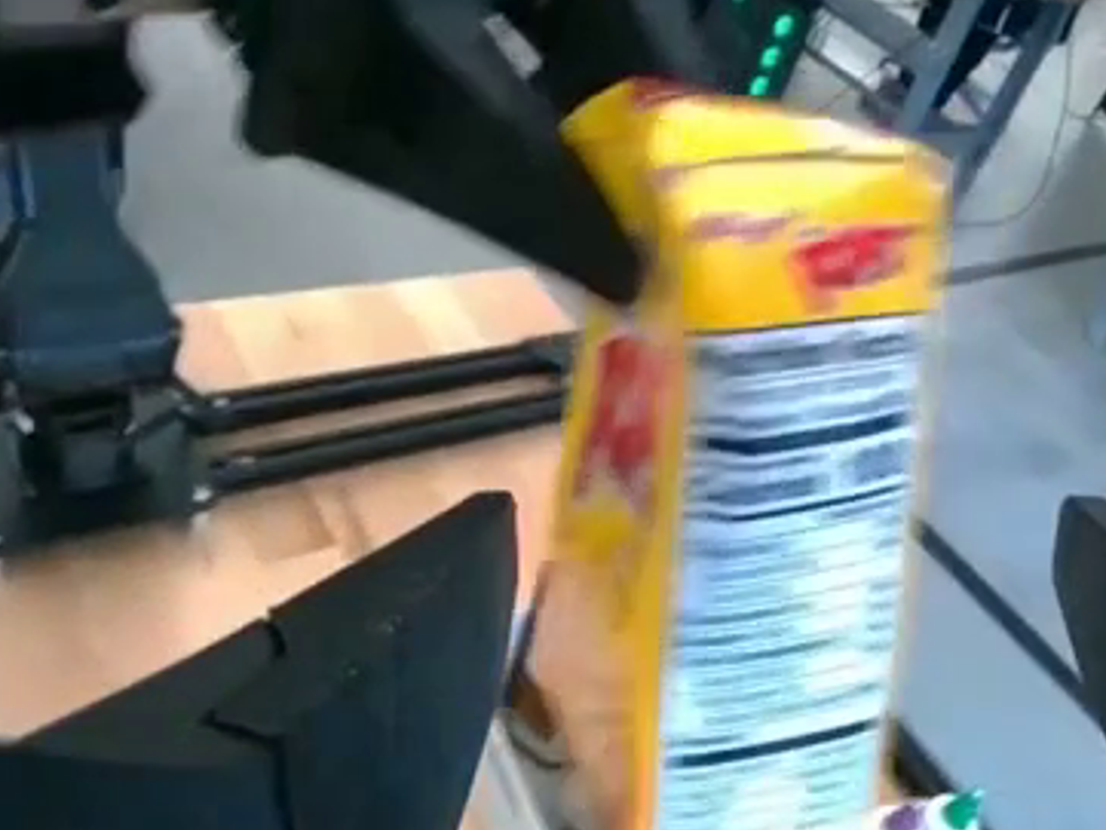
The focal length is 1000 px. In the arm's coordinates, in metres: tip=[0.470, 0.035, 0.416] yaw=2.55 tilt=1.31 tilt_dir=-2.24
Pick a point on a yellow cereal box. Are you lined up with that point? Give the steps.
Yellow cereal box: at (718, 607)
Spot straight below the gripper: (677, 779)
Offset right in the picture ≈ -0.001 m
Offset up in the picture ≈ 0.012 m
Picture right, in the arm's axes = (cos(yaw), sin(yaw)) = (cos(2.55), sin(2.55)) = (-0.830, 0.558)
Picture up, in the arm's axes = (-sin(yaw), cos(yaw)) = (-0.558, -0.830)
Move = offset right × picture right + offset up × picture up = -0.001 × (-0.830, 0.558) + 0.012 × (-0.558, -0.830) = (-0.006, -0.011) m
Target = tip + move = (0.470, 0.035) + (-0.006, -0.011) = (0.464, 0.024) m
Distance to move = √((-0.006)² + (-0.011)²) = 0.013 m
Lined up (within 0.02 m)? 0.013 < 0.02, so yes
